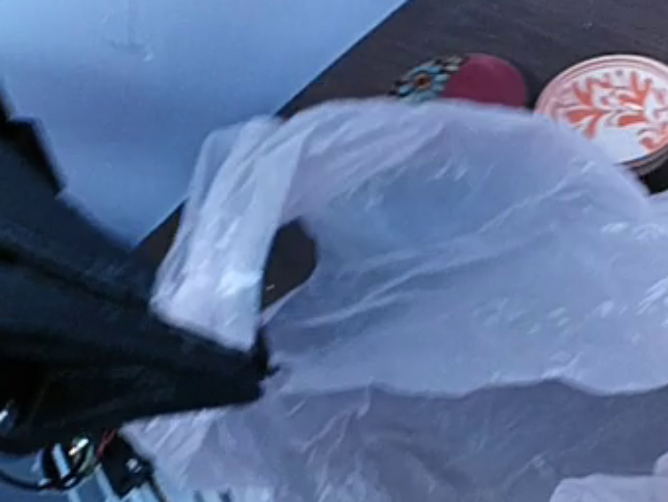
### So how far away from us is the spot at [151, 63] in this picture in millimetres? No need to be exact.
681 mm

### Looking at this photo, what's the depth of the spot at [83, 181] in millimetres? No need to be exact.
692 mm

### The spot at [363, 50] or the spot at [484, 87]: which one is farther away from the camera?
the spot at [363, 50]

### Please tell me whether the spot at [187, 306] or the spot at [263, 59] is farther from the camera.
the spot at [263, 59]

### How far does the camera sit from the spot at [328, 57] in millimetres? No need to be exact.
795 mm

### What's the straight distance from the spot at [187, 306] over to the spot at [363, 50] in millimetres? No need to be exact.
650 mm

